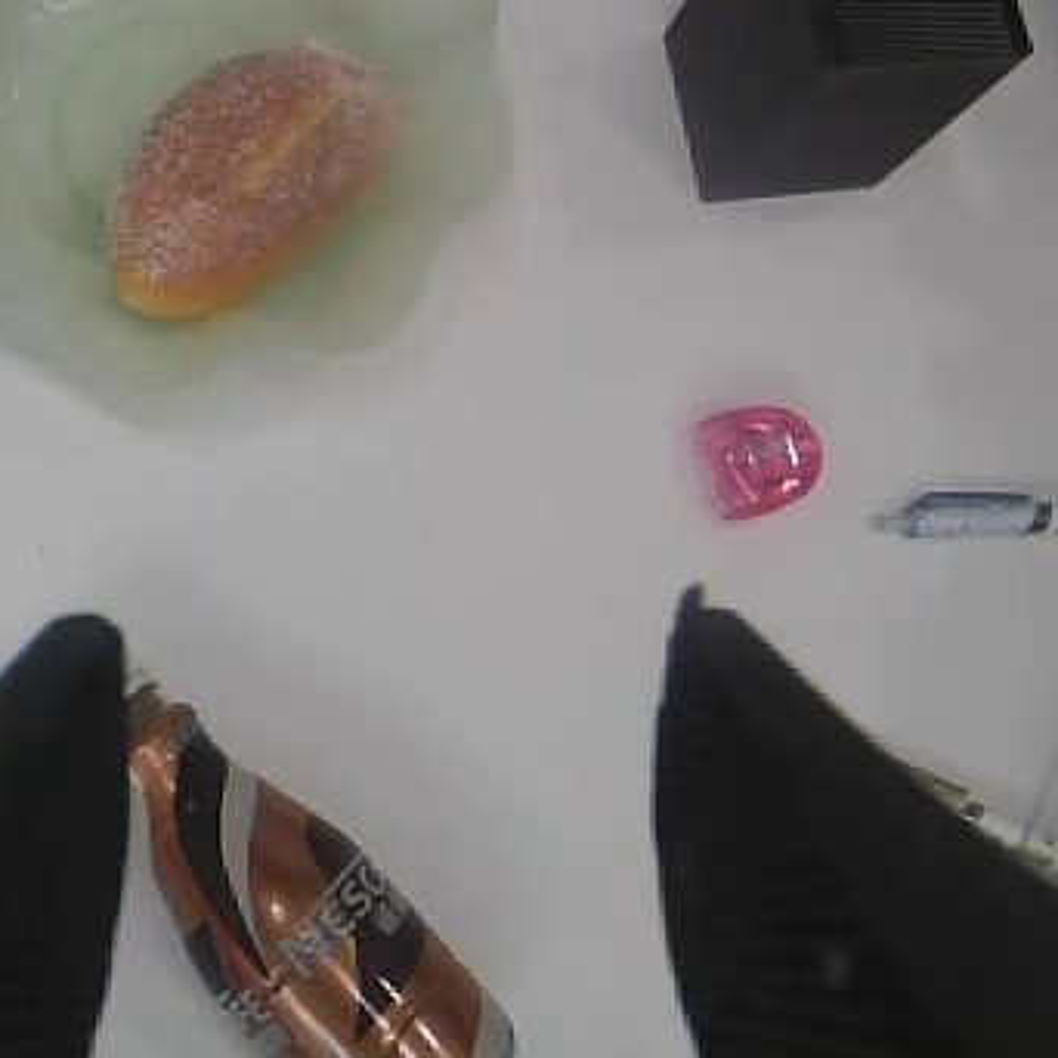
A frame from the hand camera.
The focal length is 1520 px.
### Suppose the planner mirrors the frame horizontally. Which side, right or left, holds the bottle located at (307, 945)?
Right

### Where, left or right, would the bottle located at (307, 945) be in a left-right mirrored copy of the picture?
Right

